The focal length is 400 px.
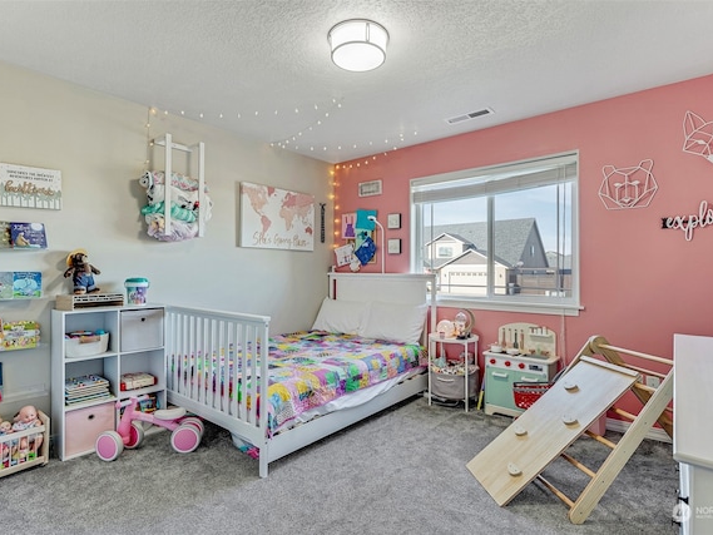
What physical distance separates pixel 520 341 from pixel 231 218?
269cm

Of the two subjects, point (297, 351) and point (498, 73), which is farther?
point (297, 351)

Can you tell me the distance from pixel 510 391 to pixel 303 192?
2.72 meters

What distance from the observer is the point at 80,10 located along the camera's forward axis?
1920 mm

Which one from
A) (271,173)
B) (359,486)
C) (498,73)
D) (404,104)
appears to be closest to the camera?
(359,486)

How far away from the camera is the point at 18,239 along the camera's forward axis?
7.82ft

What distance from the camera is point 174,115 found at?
3176 mm

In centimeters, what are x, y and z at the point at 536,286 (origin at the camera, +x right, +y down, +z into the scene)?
(150, 16, 327)

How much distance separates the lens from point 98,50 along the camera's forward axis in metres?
2.27

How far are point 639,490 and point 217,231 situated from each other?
3357mm

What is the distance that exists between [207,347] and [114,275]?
2.86 ft

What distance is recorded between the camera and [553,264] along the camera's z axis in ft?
10.4

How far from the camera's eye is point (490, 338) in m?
3.43

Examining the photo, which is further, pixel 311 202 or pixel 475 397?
pixel 311 202

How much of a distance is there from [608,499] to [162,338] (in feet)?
9.33

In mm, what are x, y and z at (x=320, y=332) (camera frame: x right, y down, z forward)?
(-367, 663, 4059)

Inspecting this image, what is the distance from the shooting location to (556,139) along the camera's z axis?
3.07 m

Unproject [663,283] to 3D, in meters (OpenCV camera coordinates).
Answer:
(2.06, 0.11, 2.63)

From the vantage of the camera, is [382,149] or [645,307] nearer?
[645,307]

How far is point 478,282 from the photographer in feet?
11.9

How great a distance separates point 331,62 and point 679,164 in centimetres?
234

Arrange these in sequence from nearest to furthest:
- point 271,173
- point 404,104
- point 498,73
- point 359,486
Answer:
point 359,486
point 498,73
point 404,104
point 271,173

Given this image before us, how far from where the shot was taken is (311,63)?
2.36 metres
